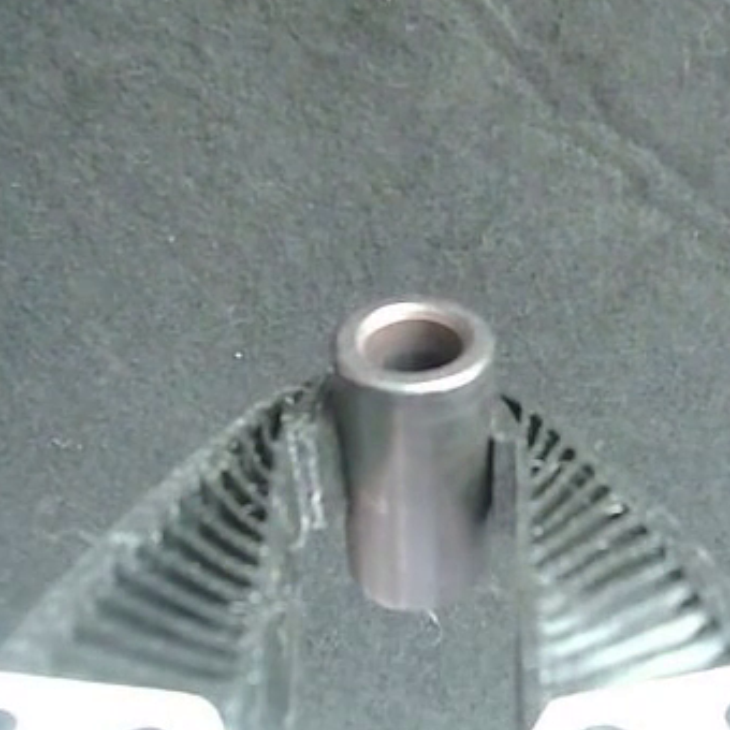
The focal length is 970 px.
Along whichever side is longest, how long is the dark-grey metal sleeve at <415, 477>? Estimated 1.6 in.
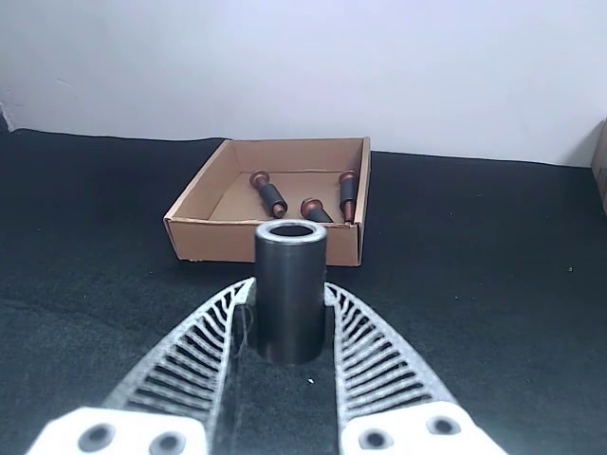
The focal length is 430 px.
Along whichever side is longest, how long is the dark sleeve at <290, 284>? Estimated 1.6 in.
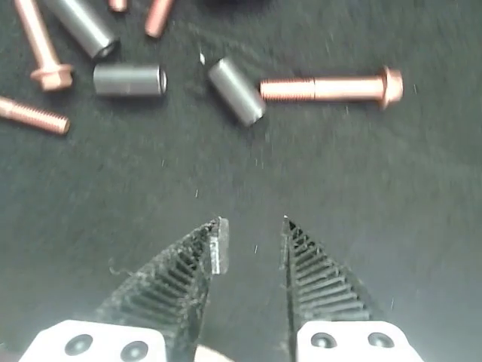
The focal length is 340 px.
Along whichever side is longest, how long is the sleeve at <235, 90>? Estimated 1.5 in.
